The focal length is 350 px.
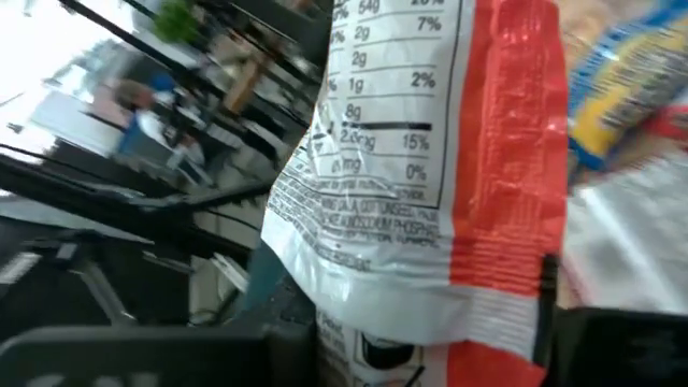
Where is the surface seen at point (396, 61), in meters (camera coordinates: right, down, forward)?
(0.010, -0.025, 0.067)

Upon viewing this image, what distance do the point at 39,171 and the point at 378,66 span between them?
1.799 ft

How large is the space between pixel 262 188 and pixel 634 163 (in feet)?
1.462

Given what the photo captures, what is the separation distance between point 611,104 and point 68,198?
23.88 inches

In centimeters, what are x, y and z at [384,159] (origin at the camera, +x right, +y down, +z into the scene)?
(0.8, -0.7, 6.8)

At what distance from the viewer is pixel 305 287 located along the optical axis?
0.231 ft

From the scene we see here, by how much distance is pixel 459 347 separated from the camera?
0.198ft

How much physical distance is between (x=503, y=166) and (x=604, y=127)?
0.845 ft

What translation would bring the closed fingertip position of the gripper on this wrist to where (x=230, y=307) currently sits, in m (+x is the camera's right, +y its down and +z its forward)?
(-0.234, 0.206, 0.576)

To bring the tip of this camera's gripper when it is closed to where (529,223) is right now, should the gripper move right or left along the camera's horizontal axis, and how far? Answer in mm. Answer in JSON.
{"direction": "right", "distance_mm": 22}

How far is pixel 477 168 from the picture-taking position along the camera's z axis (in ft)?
0.207

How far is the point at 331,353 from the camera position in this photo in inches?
2.58

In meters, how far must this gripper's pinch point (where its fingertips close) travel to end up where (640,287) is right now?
0.192

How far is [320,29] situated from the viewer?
538 millimetres

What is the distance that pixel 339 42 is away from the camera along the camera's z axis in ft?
0.243

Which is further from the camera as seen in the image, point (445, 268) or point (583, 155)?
point (583, 155)

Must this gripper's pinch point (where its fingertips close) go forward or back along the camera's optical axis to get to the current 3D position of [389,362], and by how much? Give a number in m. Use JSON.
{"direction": "back", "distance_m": 0.046}

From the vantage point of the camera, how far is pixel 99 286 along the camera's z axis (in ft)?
2.073

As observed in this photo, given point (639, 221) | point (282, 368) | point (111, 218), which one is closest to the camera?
point (282, 368)

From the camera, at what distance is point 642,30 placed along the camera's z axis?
0.264 metres

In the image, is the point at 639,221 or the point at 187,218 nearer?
the point at 639,221

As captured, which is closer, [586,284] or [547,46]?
[547,46]

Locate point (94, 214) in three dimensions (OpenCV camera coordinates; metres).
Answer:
(-0.346, 0.028, 0.479)

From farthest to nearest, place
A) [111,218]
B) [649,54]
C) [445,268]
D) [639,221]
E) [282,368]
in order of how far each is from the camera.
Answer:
[111,218]
[649,54]
[639,221]
[445,268]
[282,368]

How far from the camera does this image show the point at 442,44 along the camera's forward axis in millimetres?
65

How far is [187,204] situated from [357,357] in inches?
20.04

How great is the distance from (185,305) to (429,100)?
11.194ft
